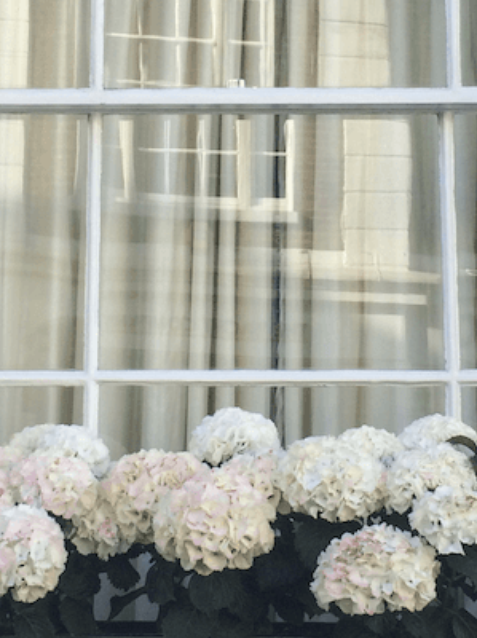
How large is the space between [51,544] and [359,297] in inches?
31.5

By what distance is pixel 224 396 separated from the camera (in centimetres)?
253

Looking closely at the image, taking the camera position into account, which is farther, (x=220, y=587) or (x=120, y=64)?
(x=120, y=64)

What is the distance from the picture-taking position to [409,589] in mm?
2060

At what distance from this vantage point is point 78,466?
2.21m

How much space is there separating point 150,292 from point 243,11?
0.62 meters

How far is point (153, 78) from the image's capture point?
2.58m

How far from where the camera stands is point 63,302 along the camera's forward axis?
2554mm

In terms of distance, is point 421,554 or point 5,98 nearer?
point 421,554

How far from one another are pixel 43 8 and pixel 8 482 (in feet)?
3.22

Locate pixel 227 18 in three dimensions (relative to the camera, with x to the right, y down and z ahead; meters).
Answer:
(-0.02, -0.62, 2.61)

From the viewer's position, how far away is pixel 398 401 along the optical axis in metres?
2.52

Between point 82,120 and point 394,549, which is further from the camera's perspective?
point 82,120

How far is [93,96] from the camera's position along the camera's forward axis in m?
2.52

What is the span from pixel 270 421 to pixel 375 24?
851 mm

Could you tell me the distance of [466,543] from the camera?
6.92 feet

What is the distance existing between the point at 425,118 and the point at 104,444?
0.91 meters

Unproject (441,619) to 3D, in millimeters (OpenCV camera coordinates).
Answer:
(332, 490, 2130)

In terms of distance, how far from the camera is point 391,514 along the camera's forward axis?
2193 mm

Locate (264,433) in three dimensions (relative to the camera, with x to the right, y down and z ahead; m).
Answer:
(0.05, 0.20, 2.28)

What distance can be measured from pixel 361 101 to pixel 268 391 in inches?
23.8
